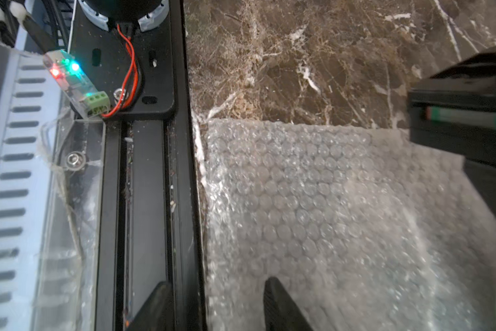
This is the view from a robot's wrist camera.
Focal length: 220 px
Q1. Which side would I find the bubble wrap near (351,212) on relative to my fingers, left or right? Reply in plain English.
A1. With the gripper as reference, the bubble wrap sits to the right.

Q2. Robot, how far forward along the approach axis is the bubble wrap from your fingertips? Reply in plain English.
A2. The axial distance from the jaws to the bubble wrap is 0.07 metres.

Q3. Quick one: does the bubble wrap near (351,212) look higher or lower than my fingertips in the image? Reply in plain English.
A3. In the image, the bubble wrap near (351,212) appears higher than the fingertips.

